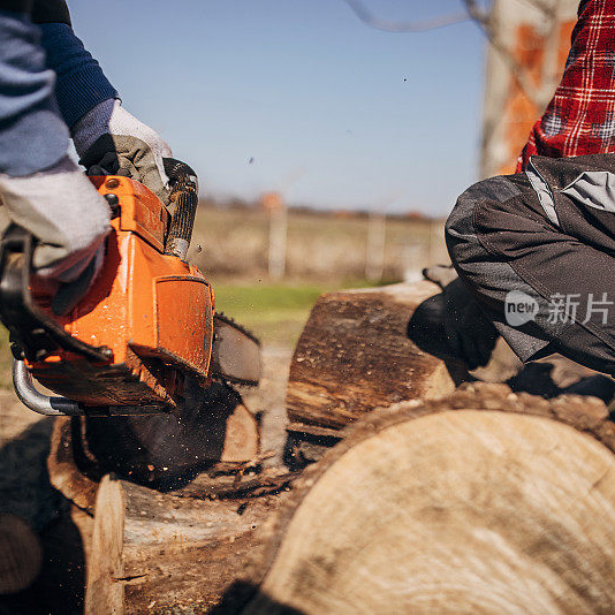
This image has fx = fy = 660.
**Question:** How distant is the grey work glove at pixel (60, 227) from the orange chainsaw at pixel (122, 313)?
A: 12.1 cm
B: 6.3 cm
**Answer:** A

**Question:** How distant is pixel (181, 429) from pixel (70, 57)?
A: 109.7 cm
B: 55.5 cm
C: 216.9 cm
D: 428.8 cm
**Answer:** B

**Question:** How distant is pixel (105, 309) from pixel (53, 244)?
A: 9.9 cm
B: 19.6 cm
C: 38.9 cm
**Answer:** A

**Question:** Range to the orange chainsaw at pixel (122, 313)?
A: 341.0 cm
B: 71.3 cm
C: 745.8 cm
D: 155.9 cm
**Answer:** B

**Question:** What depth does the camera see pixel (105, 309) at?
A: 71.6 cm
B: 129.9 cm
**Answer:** A

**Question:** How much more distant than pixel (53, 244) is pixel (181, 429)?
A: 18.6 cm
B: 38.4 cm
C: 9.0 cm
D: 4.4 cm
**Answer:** B

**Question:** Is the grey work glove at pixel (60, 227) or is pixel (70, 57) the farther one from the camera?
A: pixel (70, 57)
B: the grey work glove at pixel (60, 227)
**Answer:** A

